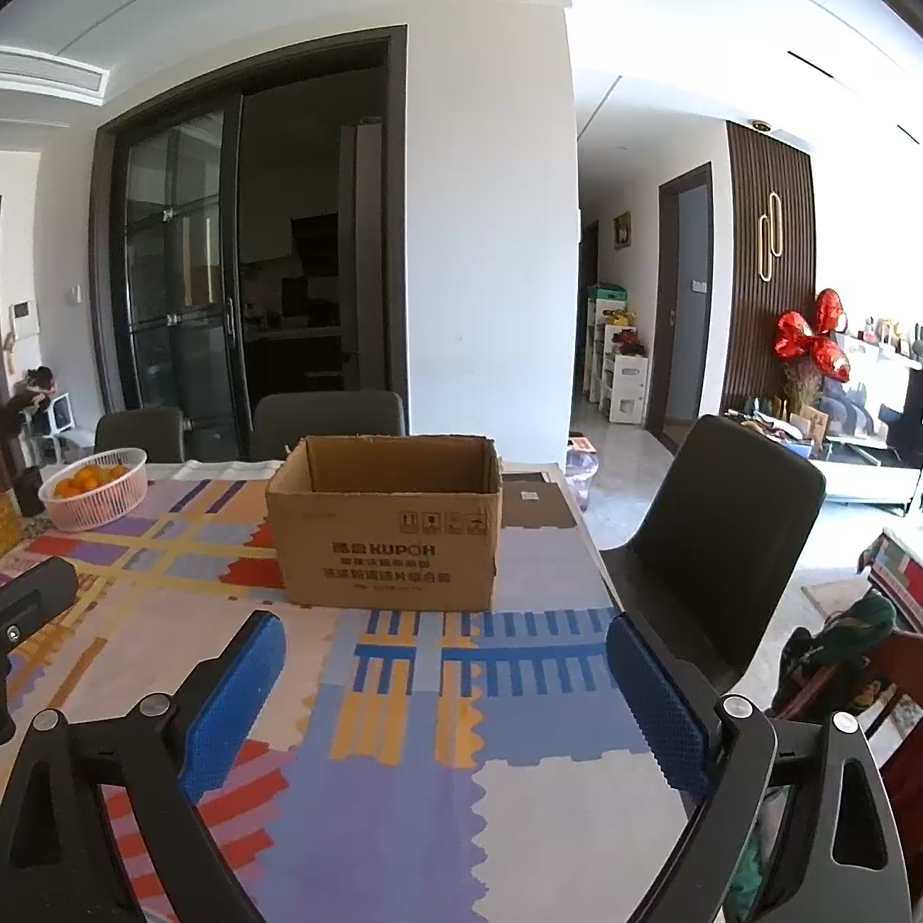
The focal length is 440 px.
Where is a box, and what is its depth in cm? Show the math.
Pixel: (374, 520)
Edge pixels: (269, 523), (500, 523)
Size in pixels = 500 - 269 = 231 px
True size ≈ 23.0 cm
Distance = focal length · true size / size in pixels = 440 · 23.0 / 231 = 43.8 cm
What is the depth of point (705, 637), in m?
0.694
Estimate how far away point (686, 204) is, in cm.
247.5
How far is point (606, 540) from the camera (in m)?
1.945
